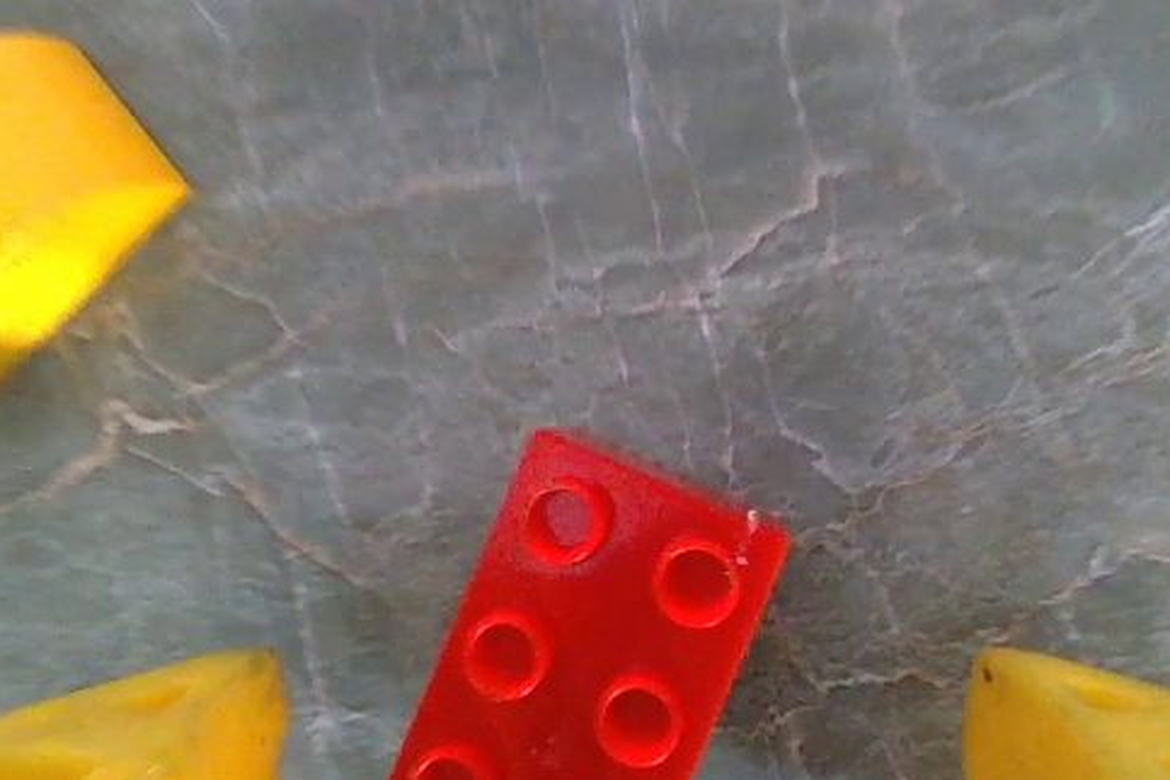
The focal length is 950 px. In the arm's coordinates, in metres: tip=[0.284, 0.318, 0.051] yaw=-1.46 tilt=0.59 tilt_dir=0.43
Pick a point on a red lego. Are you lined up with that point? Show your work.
Red lego: pixel (609, 614)
Going straight down, the gripper lands at: (644, 674)
Gap right in the picture ~ -0.004 m
Gap up in the picture ~ 0.007 m
Picture right, in the arm's axes = (cos(yaw), sin(yaw)) = (cos(-1.46), sin(-1.46)) = (0.111, -0.994)
Picture up, in the arm's axes = (-sin(yaw), cos(yaw)) = (0.994, 0.111)
Move = gap right * picture right + gap up * picture up = -0.004 * (0.111, -0.994) + 0.007 * (0.994, 0.111) = (0.007, 0.005) m
Goal = tip + move = (0.284, 0.318) + (0.007, 0.005) = (0.291, 0.323) m
Distance to move = sqrt(0.007**2 + 0.005**2) = 0.009 m
Lined up (within 0.02 m)? 0.009 < 0.02, so yes
